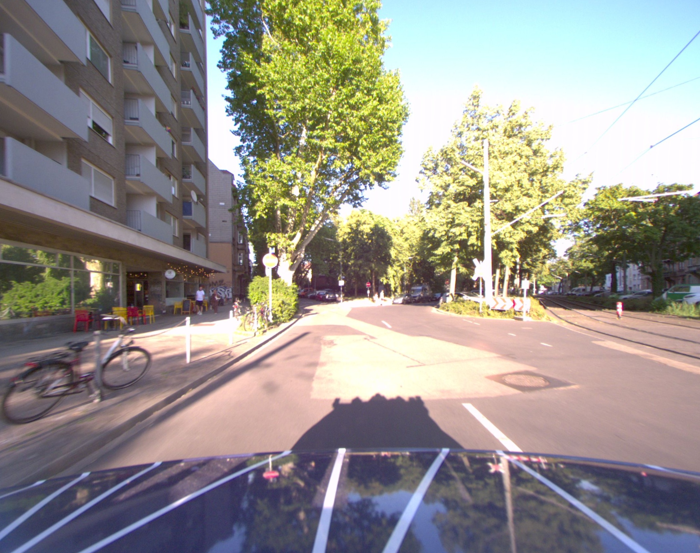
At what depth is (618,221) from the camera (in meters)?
34.4

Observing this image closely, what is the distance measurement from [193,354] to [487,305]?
661 inches

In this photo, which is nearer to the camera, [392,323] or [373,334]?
[373,334]

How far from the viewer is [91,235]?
10107 mm

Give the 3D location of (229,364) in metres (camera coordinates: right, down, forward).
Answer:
(-2.73, 2.00, 6.72)

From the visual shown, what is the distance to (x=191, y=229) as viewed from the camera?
2556 centimetres

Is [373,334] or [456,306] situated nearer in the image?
[373,334]

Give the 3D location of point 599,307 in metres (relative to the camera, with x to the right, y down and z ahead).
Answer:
(24.83, 3.22, 31.03)

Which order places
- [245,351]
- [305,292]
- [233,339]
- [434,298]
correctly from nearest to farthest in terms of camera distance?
[245,351], [233,339], [434,298], [305,292]

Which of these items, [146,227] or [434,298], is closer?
[146,227]

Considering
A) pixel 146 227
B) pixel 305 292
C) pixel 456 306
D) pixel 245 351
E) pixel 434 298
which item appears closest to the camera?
pixel 245 351

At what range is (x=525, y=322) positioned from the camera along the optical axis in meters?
14.4

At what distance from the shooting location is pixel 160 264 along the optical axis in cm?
1842

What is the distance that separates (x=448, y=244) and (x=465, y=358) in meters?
17.5

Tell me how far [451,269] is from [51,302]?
26.5 m

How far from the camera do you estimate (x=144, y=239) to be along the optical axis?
1367 centimetres

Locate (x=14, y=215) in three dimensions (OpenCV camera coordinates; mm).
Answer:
(-8291, -1490, 7474)

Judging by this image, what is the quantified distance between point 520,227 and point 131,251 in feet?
89.1

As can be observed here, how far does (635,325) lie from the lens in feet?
47.1

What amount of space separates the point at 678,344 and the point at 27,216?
18.8 metres

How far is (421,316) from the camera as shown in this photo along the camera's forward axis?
20.7 meters

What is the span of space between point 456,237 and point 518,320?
975 centimetres

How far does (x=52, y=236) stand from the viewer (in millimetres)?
10074
